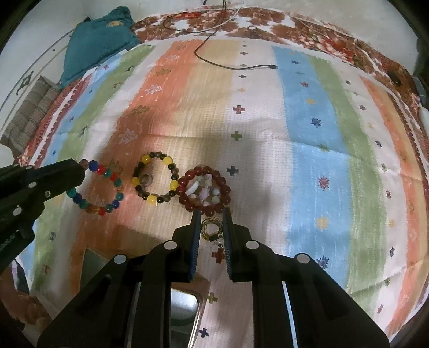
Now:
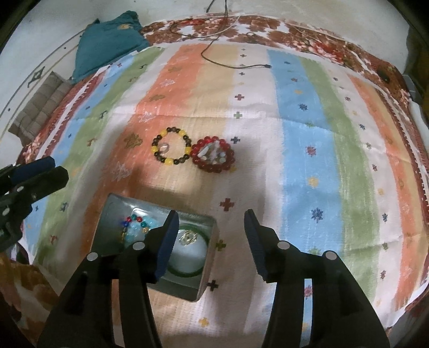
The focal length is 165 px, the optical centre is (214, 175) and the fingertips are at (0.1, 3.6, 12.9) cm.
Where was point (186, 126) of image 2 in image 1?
[172, 150]
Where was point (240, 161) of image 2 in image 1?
[238, 201]
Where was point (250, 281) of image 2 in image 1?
[242, 331]
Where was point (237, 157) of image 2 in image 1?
[234, 196]
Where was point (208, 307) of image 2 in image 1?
out of view
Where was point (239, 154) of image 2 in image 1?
[237, 191]
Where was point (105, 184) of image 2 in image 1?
[86, 221]
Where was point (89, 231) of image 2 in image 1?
[76, 271]
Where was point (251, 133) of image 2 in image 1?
[252, 162]
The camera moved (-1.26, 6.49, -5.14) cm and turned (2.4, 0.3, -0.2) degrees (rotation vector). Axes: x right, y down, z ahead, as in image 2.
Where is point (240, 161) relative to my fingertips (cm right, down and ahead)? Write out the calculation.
In image 1: (238, 201)
Lens distortion: small
Without the rotation = (238, 201) rotated by (-2.4, -0.3, 0.2) degrees = (237, 208)
Parallax in y = 208 - 161 = 47 px
Pixels from centre = 208 - 175 = 33 px
Depth = (focal length * move down - pixels from centre * move ahead) / parallax = (165 * 6.49 - 33 * (-5.14)) / 47 = (1070.85 - (-169.62)) / 47 = 1240.47 / 47 = 26.4 cm
Right of the camera = (x - centre x) * depth / focal length = (240 - 214) * 26.4 / 165 = 4.2 cm
Down from the camera = (y - centre y) * depth / focal length = (161 - 175) * 26.4 / 165 = -2.2 cm
Offset = (right, down, depth) - fingertips = (4.2, -2.2, 26.4) - (0.1, 3.6, 12.9) = (4.1, -5.8, 13.5) cm
Between the fingers? no
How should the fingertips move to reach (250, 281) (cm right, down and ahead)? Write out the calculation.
In image 1: (242, 331)
Lens distortion: too large to triangulate
Depth: about 17.6 cm
Right of the camera: about 4.7 cm
Down from the camera: about 13.6 cm
Offset = (right, down, depth) - fingertips = (4.7, 13.6, 17.6) - (0.1, 3.6, 12.9) = (4.6, 10.0, 4.7) cm
Between the fingers? no
